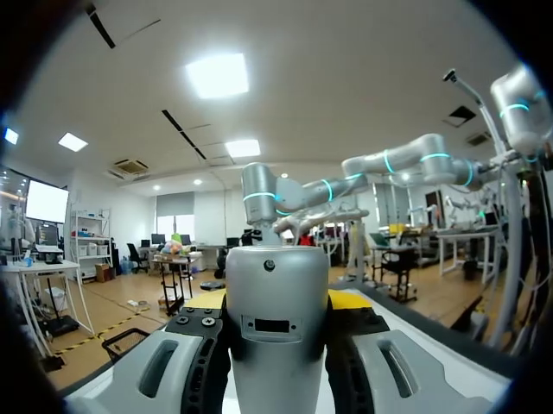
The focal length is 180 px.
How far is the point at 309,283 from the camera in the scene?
7.3 centimetres

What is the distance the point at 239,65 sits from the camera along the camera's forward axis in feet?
4.346

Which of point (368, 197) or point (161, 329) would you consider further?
point (368, 197)

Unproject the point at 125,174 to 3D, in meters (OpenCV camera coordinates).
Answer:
(-3.827, -0.956, 3.235)

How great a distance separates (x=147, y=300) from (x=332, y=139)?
4209 millimetres

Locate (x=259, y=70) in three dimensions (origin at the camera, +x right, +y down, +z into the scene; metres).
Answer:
(-0.221, -1.499, 1.474)

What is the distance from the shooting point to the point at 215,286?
6.231ft

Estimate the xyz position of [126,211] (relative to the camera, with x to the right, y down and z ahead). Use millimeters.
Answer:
(-4343, -43, 3802)

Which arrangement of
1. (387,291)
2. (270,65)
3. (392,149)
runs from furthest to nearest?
(387,291)
(270,65)
(392,149)

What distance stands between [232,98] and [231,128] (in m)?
0.680

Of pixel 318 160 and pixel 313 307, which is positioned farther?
pixel 318 160

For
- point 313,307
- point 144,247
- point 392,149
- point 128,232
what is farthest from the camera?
point 144,247

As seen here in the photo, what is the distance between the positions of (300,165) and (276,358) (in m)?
4.241

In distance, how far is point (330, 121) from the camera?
2513 millimetres

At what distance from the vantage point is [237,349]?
0.069 metres

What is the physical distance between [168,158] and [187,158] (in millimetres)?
435

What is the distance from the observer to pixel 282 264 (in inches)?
2.81

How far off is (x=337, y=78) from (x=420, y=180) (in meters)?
4.118

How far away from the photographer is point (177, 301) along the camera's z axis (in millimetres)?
1967

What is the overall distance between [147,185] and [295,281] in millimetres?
5379

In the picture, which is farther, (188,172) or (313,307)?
(188,172)

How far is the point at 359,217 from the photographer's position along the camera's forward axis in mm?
2025

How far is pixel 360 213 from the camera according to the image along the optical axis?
200.3cm
